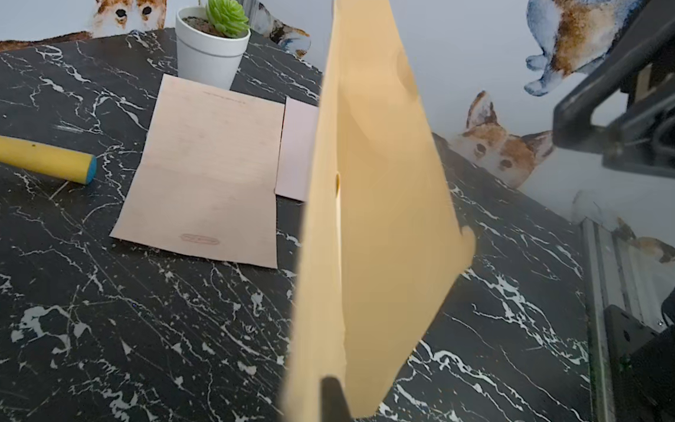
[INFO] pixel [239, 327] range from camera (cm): 30.4
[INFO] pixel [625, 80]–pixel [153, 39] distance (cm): 60.5
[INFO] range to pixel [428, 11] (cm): 62.9
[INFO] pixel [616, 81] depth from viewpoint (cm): 14.3
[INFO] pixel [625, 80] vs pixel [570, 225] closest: pixel [625, 80]
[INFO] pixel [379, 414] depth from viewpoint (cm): 30.1
